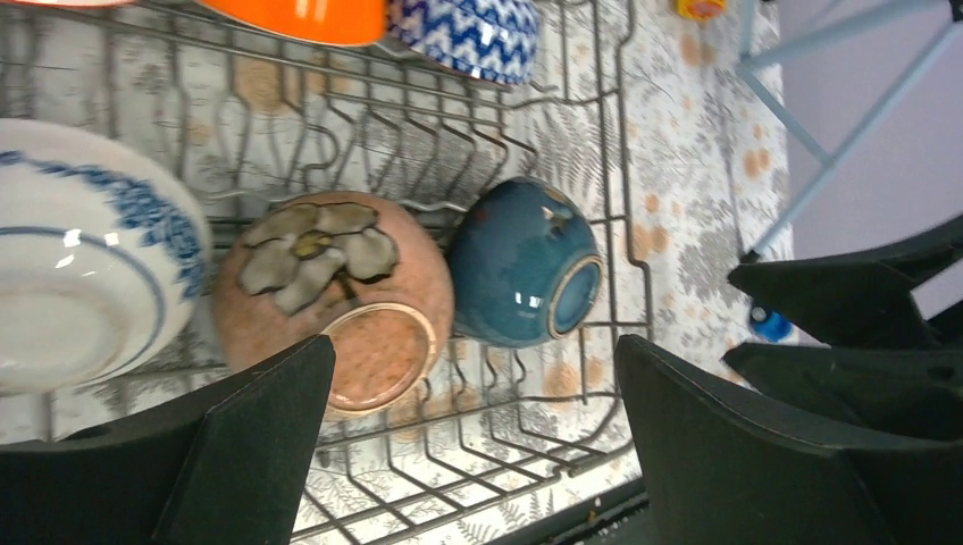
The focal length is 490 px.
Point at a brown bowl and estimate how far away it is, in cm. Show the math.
Position in the image: (332, 269)
Edge pixels: (233, 246), (439, 347)
Size in pixels = sqrt((439 - 233)^2 + (347 - 246)^2) = 229 px
Real size ≈ 11.1 cm
Distance from the camera = focal length * real size / size in pixels = 490 * 11.1 / 229 = 23.8 cm
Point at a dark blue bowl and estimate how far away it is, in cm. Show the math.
Position in the image: (522, 254)
Edge pixels: (514, 179), (533, 344)
Size in pixels = sqrt((533 - 514)^2 + (344 - 179)^2) = 166 px
Real size ≈ 10.8 cm
Distance from the camera = focal length * real size / size in pixels = 490 * 10.8 / 166 = 31.9 cm
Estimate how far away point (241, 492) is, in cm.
9.2
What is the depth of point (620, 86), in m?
0.501
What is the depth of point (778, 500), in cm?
6.9
